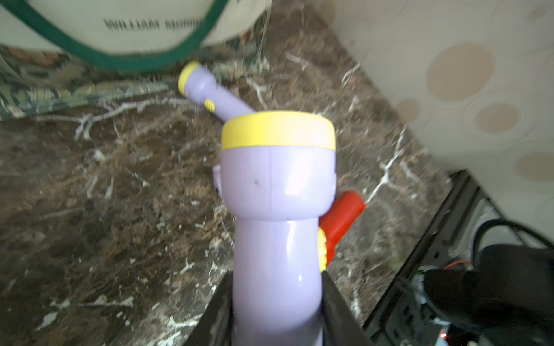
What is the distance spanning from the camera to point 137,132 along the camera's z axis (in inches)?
9.61

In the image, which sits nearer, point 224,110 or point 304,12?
point 224,110

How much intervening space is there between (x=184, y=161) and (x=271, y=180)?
22.2 centimetres

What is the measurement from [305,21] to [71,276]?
567 mm

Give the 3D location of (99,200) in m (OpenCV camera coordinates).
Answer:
(-0.187, 0.027, 0.207)

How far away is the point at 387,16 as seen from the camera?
1.456 ft

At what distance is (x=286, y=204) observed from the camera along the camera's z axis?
0.204 feet

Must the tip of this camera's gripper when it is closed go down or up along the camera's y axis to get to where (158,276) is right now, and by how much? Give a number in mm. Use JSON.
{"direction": "down", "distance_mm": 51}

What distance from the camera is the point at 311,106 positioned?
1.180ft

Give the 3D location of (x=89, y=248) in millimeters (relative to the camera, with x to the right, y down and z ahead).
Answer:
(-183, 70, 191)

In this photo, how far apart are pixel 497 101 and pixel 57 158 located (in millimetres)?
692

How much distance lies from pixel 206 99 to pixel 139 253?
0.615 ft

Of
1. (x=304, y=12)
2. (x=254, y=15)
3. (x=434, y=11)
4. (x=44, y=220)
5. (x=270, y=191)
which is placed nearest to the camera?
(x=270, y=191)

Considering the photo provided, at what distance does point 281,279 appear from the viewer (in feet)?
0.213

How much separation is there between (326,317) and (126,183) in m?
0.243

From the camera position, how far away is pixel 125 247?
201mm

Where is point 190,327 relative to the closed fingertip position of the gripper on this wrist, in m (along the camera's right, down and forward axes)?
(-0.084, 0.096, 0.100)

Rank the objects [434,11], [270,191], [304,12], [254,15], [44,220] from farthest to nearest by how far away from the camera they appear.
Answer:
[304,12] → [434,11] → [254,15] → [44,220] → [270,191]

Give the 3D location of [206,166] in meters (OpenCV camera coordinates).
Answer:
(-0.090, -0.008, 0.257)

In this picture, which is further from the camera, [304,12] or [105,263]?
[304,12]

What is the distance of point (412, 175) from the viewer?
1.259ft

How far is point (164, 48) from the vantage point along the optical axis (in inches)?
7.72

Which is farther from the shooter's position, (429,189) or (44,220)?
(429,189)

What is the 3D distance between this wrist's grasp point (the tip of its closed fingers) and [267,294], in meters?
0.033

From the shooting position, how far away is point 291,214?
0.064 meters

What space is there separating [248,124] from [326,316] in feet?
0.238

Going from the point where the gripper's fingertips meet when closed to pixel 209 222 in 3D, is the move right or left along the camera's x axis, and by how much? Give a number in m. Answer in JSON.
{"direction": "left", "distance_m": 0.079}
